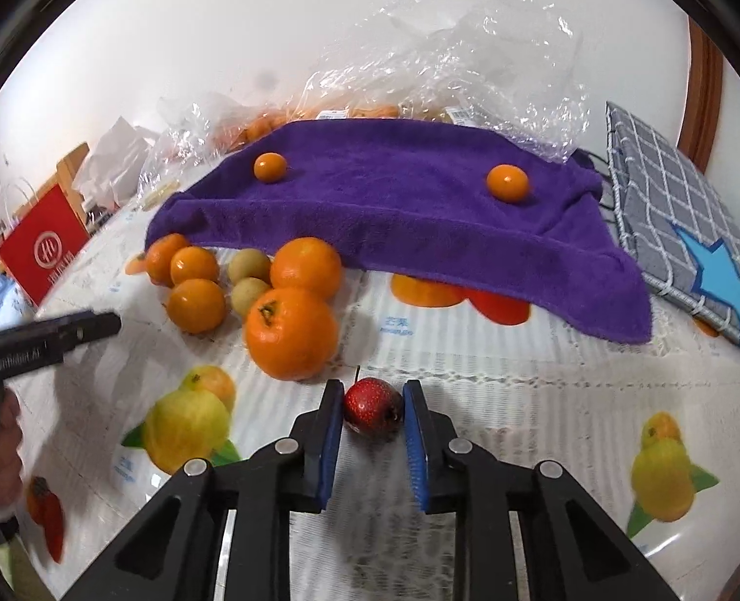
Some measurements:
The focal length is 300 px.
What distance separates the nearby orange at pixel (292, 339) from the small red fruit at pixel (370, 411) (metres)? Tell me briefly. Roughly 0.04 m.
Which of the nearby orange at pixel (292, 339) and the spot at (429, 97) is the camera farther from? Tell me briefly. the spot at (429, 97)
How far is it from the spot at (576, 281) over to the spot at (517, 78) (metres)? Tell me briefly. Just about 0.27 m.
The spot at (517, 78) or the spot at (576, 281), farther from camera? Answer in a sentence. The spot at (517, 78) is further.
Are the camera and the small red fruit at pixel (370, 411) less than 0.05 m apart? nope
distance from camera to the spot at (565, 150) (metres)? Tell me briefly. Maybe 0.21 m.
Who's farther from the camera here, the spot at (400, 487) or the spot at (206, 204)? Tell me briefly. Probably the spot at (206, 204).
